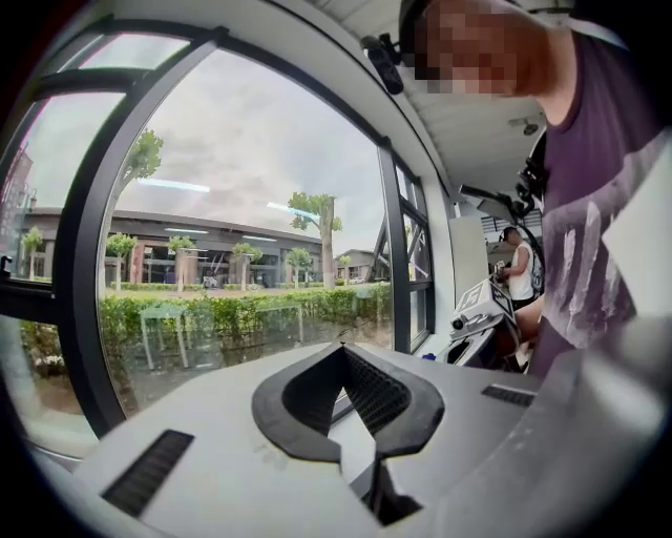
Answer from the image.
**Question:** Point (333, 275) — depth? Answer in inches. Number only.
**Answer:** 37.3

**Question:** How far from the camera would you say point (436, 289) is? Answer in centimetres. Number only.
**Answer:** 177.3

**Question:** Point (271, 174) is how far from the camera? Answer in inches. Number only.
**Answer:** 28.3

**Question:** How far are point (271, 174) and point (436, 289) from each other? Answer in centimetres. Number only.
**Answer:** 202.8

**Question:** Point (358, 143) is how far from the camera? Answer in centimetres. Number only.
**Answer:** 112.9

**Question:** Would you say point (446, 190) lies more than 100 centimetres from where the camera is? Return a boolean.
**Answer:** true

